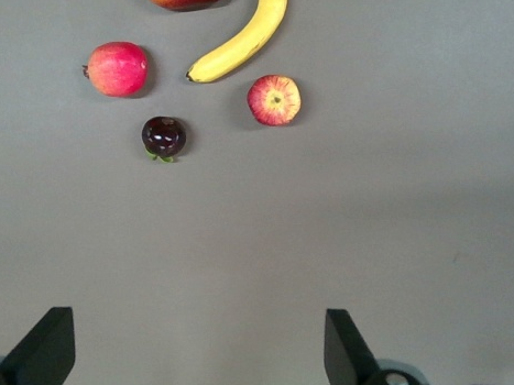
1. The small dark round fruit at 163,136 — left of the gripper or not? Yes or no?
Yes.
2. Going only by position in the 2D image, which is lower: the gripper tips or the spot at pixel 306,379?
In the 2D image, the spot at pixel 306,379 appears lower than the gripper tips.
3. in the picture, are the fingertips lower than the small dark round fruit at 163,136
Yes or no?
Yes.
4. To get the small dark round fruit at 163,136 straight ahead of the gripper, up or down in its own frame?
It's up.
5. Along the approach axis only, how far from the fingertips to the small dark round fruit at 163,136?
Around 16.8 inches to go.
